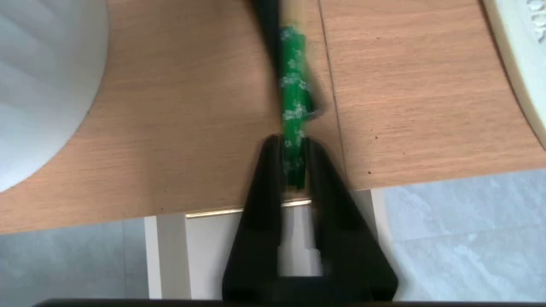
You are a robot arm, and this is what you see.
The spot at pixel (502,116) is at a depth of 6 in.
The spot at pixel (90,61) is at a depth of 5 in.
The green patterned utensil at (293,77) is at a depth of 5 in.
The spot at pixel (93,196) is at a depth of 6 in.
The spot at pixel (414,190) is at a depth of 36 in.
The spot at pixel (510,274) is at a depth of 37 in.
